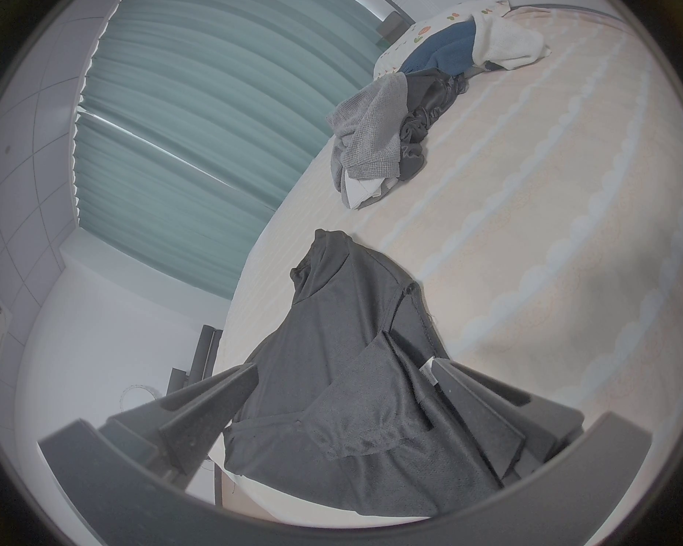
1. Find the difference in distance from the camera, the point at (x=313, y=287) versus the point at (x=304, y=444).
The point at (x=313, y=287) is farther by 5.5 inches.
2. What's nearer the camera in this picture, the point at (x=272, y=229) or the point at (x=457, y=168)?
The point at (x=457, y=168).
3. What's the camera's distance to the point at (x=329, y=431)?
It's about 6.4 inches away.
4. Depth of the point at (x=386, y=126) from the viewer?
Close to 9.2 inches.
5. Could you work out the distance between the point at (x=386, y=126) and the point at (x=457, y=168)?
About 4.8 inches.
